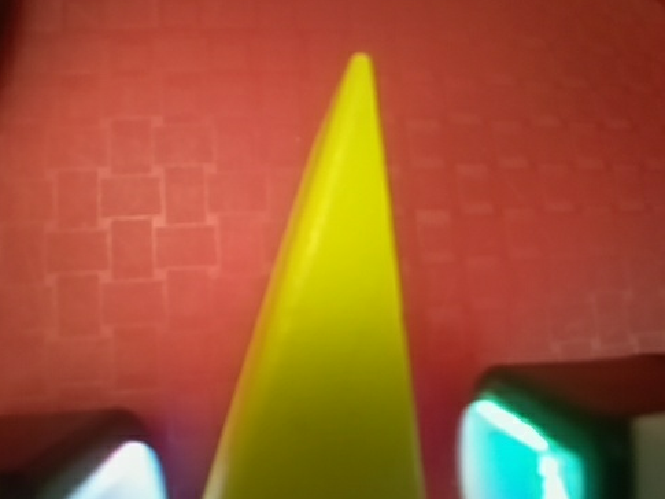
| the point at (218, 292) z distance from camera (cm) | 7.0 |
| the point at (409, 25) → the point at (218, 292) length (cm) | 6.0 |
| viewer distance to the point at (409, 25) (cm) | 8.5 |
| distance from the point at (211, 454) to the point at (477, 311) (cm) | 4.8 |
